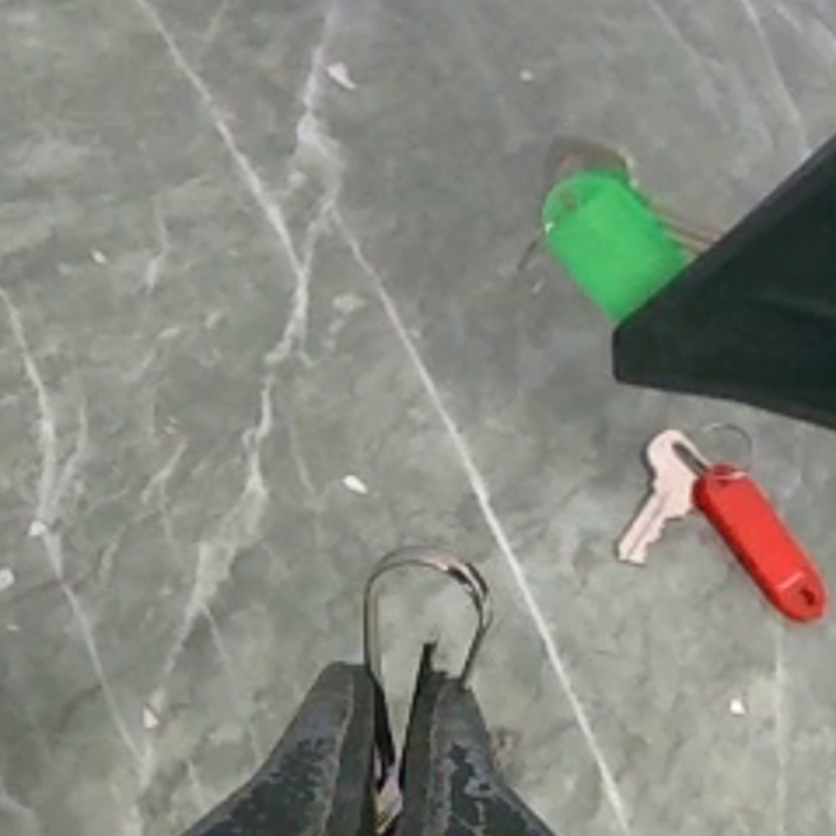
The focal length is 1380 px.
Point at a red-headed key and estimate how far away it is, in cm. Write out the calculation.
Location: (732, 501)
Opposite edges: (707, 470), (821, 616)
Size in pixels = √((821 - 707)² + (616 - 470)²) = 185 px
Actual size ≈ 4.9 cm
Distance = focal length × actual size / size in pixels = 1380 × 4.9 / 185 = 36.6 cm
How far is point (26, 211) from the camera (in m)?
0.30
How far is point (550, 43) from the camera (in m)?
0.45
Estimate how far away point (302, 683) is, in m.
0.27
